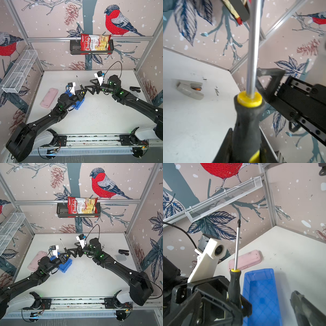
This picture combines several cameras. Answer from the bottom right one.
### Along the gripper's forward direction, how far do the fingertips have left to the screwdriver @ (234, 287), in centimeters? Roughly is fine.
It's 3 cm.

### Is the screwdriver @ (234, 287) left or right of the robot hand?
Easy: left.

